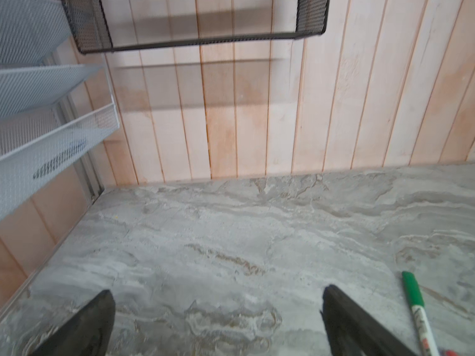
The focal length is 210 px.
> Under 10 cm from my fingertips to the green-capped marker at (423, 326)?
no
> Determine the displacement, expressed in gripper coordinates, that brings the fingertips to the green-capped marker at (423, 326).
right by 20.6 cm, down by 13.4 cm, forward by 6.3 cm
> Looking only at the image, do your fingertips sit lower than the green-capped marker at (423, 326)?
no
